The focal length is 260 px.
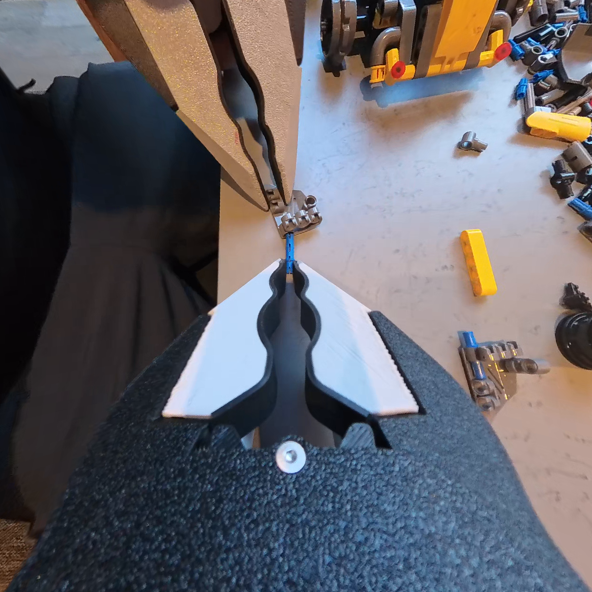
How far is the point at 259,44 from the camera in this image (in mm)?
114

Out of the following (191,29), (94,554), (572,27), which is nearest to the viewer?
(94,554)

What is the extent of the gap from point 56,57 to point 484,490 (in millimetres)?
1770

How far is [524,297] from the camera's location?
0.150 metres

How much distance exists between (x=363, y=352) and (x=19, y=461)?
0.290 meters

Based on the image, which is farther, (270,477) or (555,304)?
(555,304)

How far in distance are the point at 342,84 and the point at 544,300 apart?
19.0cm

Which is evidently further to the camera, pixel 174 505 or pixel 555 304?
pixel 555 304

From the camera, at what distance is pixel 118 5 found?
100 mm

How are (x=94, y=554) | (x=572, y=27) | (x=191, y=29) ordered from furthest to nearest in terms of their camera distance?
(x=572, y=27) > (x=191, y=29) > (x=94, y=554)

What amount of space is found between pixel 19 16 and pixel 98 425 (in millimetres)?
1922

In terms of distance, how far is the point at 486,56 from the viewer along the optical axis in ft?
0.514

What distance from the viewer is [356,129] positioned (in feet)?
0.571

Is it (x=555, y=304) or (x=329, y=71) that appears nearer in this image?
(x=555, y=304)

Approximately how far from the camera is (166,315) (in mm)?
233

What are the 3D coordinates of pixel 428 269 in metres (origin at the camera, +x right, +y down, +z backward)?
(0.078, -0.017, -0.154)

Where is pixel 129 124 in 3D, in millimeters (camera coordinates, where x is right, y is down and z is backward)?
(-168, -174, -257)

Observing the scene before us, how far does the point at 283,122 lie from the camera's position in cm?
13.0

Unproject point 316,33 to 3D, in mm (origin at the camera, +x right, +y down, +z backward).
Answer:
(15, -199, -192)

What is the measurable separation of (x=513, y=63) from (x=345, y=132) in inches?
5.34

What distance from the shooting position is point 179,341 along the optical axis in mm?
84

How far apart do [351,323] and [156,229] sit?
9.04 inches

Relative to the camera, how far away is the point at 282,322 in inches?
5.83
